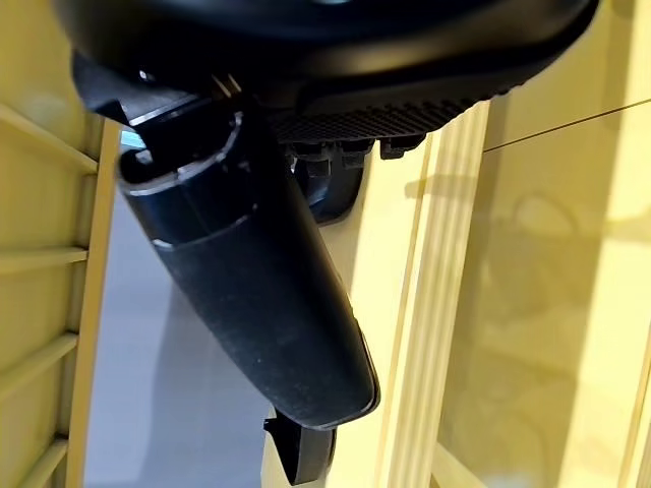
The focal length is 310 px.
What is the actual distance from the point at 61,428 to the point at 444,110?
0.68 metres

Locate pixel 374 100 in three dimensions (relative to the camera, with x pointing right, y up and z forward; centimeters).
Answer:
(0.9, 2.8, 5.5)

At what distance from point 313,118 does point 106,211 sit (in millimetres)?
574

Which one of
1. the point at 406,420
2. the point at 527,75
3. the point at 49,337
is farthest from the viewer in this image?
the point at 49,337

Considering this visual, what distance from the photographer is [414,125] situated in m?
0.07

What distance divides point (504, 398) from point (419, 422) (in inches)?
16.00

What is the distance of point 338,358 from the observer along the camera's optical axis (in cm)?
7.6

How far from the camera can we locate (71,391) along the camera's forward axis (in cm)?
47.9

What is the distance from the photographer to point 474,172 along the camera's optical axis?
0.25m

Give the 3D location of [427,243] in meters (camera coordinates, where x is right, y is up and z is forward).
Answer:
(0.080, 0.008, 0.238)

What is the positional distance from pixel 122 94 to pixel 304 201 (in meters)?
0.04

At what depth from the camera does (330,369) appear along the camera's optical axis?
76mm

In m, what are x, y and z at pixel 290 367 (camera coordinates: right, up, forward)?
(-0.008, -0.027, 0.073)

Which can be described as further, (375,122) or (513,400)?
(513,400)

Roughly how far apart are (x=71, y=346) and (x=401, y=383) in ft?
1.72

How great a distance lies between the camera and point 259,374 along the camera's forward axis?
74 millimetres

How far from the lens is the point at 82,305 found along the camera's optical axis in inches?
19.60

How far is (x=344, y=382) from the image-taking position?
8.0 cm

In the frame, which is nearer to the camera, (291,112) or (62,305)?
(291,112)

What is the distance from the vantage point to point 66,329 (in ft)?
1.64

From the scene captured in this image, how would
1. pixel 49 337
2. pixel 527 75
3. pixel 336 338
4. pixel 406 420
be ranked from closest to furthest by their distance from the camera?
pixel 527 75 < pixel 336 338 < pixel 406 420 < pixel 49 337

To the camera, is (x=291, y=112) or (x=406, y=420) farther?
(x=406, y=420)

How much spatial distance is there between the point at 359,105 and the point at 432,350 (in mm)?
225
